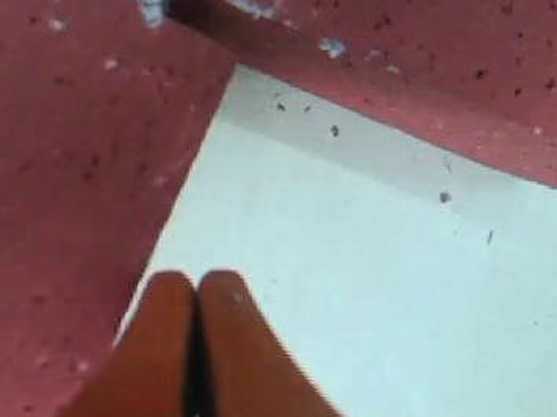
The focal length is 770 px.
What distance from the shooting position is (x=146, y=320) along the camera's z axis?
9.9cm

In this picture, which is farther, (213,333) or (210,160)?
(210,160)

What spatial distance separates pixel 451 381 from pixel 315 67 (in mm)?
101

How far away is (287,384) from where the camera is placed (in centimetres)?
8.6

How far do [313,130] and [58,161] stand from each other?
0.089 m

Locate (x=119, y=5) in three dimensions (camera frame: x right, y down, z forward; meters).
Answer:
(-0.026, -0.033, 0.121)

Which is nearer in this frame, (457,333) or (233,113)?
(233,113)

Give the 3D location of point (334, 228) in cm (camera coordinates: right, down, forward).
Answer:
(1.4, 0.5, 20.2)

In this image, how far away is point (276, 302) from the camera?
0.197 meters

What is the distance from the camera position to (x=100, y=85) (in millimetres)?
122

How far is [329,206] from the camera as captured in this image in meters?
0.200

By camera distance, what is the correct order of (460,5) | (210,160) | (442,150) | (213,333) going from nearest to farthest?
(213,333)
(460,5)
(210,160)
(442,150)

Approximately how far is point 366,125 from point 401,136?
1.0 cm

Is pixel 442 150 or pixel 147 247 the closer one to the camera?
pixel 147 247

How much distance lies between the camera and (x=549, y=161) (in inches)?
7.16

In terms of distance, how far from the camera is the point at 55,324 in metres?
0.124

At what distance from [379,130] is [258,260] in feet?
0.152

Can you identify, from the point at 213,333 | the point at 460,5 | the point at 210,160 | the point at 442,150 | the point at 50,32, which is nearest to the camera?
the point at 213,333

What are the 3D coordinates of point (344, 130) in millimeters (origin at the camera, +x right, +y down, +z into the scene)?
(17, -20, 200)

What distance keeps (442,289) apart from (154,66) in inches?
4.70

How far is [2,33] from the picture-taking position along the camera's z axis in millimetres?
115

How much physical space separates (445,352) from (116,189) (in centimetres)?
12.3

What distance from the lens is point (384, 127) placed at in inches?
8.04
